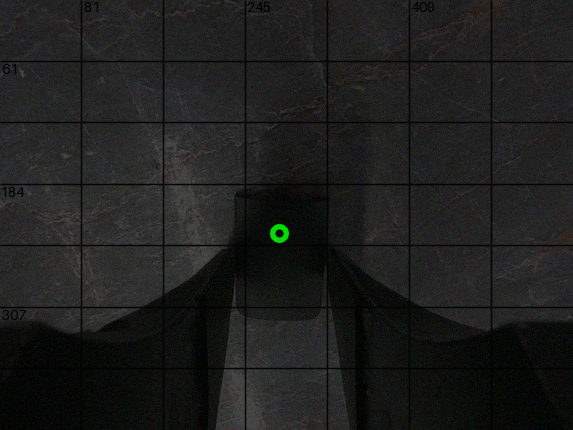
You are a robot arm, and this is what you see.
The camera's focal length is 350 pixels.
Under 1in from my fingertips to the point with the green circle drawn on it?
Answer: Yes.
